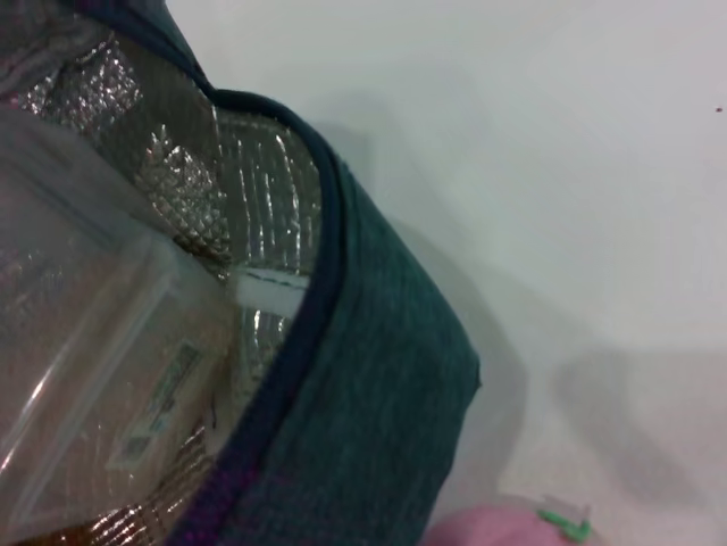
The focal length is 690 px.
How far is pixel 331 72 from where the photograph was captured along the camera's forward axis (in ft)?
1.053

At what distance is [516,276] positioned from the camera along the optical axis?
26.1cm

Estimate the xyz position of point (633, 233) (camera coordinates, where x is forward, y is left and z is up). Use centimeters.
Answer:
(26.4, -10.0, 1.6)

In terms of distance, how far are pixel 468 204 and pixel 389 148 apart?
45 mm

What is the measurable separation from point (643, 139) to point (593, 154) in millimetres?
21

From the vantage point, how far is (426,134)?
0.298 meters

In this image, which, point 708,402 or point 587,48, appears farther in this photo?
point 587,48

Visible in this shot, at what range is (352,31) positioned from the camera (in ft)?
1.089

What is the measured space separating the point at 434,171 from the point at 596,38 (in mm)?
101

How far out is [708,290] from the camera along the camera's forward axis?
250mm

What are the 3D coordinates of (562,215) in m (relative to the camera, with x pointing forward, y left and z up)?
(0.271, -0.075, 0.024)

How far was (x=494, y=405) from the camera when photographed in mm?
238

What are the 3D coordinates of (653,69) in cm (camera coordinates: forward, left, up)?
(30.1, -12.2, 8.9)

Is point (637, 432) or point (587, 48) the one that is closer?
point (637, 432)

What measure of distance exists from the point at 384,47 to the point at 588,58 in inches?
3.64

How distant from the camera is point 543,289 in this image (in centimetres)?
25.7

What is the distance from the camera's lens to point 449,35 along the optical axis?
1.061ft

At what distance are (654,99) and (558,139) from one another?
1.78 inches

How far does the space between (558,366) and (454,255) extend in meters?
0.058

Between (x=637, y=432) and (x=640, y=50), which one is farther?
(x=640, y=50)

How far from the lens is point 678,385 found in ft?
0.772
